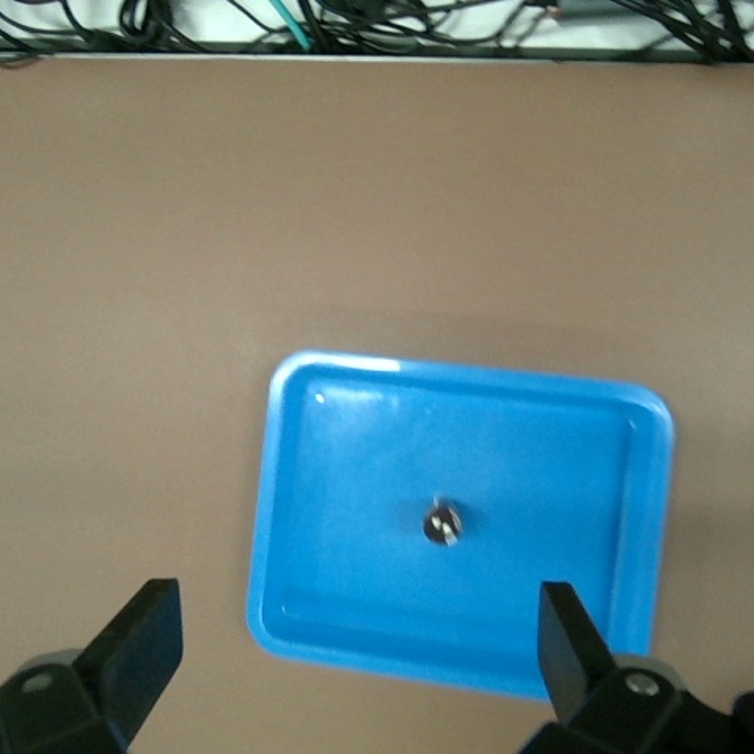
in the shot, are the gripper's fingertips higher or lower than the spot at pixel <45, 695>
The gripper's fingertips are higher in the shot.
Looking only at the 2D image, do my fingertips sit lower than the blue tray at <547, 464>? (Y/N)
Y.
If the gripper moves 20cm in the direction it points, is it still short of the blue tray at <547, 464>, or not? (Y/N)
Y
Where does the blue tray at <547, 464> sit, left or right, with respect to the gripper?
Looks like right.
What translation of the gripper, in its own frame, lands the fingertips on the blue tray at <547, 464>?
It's 13.8cm to the right, 3.8cm down and 35.7cm forward in the gripper's frame.
